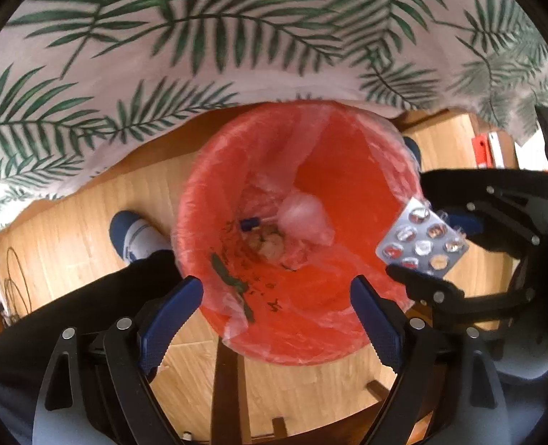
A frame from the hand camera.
<question>What's the camera depth reading for the palm-leaf tablecloth near 165,60? Measure in centimetres. Reply in plain English.</question>
<answer>About 8.6cm.</answer>
<question>How much distance separates the camera from the red bin near 344,167? Measure in centimetres. Reply in plain English.</question>
<answer>Maybe 31.0cm.</answer>
<question>How do the spot at 153,138 and the spot at 442,245 compare, which is closer to the camera? Reply in plain English.</question>
<answer>The spot at 442,245 is closest.</answer>
